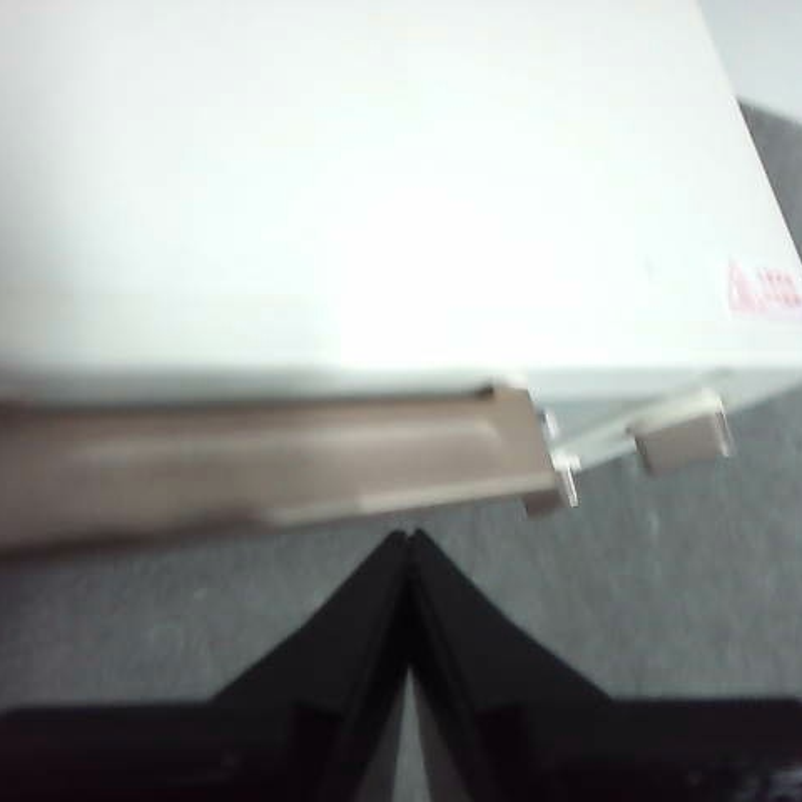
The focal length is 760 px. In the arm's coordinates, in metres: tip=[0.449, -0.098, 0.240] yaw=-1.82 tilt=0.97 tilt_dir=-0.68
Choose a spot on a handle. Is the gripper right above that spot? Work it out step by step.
Handle: pixel (229, 470)
Where the gripper would land: (366, 605)
Error right in the picture ~ -0.025 m
Error up in the picture ~ 0.024 m
Picture right, in the arm's axes = (cos(yaw), sin(yaw)) = (cos(-1.82), sin(-1.82)) = (-0.247, -0.969)
Picture up, in the arm's axes = (-sin(yaw), cos(yaw)) = (0.969, -0.247)
Move = error right * picture right + error up * picture up = -0.025 * (-0.247, -0.969) + 0.024 * (0.969, -0.247) = (0.029, 0.018) m
New position = tip + move = (0.449, -0.098) + (0.029, 0.018) = (0.478, -0.080) m
Distance to move = sqrt(0.029**2 + 0.018**2) = 0.034 m
Lined up (within 0.02 m)? 0.034 >= 0.02, so no
